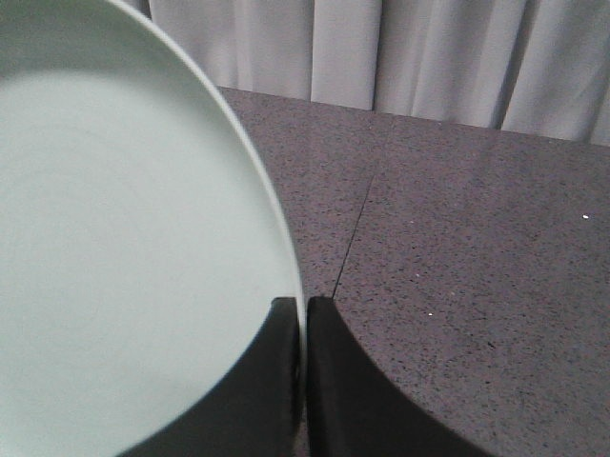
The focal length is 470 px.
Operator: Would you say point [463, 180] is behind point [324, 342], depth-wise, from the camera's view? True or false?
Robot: true
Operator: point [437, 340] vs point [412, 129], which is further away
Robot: point [412, 129]
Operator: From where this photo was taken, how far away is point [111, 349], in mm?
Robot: 147 millimeters
